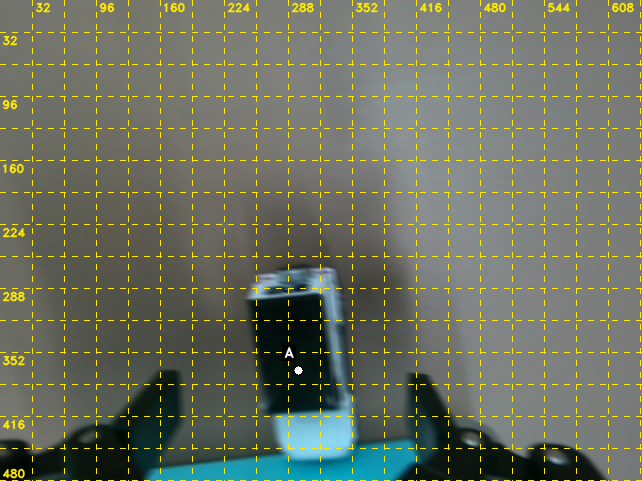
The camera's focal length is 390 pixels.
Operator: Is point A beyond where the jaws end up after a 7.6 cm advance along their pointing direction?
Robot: No.
